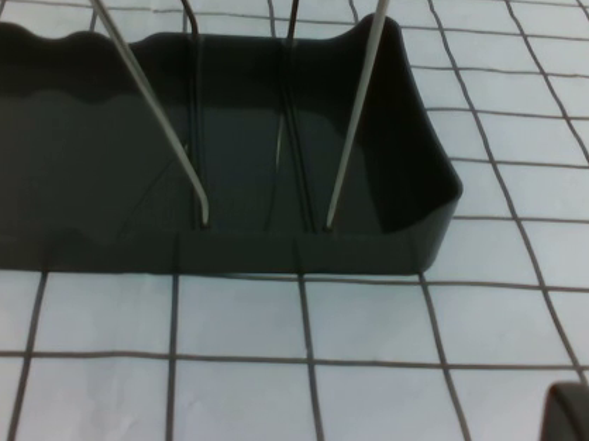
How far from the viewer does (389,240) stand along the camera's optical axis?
34.1cm

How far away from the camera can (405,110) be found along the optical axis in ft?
1.351

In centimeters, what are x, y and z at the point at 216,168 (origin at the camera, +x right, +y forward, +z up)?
(-3.6, 39.3, 2.4)

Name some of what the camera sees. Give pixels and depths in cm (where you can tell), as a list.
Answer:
- tray (57, 161): 37.9 cm
- wires (372, 54)

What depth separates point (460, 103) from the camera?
1.514 ft

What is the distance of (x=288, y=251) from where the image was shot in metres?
0.338

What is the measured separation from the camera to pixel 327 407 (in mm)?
304

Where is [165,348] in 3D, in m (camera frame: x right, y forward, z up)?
(-0.047, 0.310, -0.047)

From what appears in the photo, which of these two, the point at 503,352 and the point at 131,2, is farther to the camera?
the point at 131,2

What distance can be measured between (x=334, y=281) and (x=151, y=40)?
6.69 inches

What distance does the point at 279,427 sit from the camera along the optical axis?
0.295 m

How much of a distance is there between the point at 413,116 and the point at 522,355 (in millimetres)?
125

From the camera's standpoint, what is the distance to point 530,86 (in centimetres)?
48.5

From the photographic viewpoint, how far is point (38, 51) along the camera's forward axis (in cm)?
42.1

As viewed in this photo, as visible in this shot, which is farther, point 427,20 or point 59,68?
point 427,20

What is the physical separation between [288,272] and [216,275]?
0.029 metres

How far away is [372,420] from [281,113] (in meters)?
0.182

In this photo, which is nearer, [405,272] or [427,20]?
[405,272]
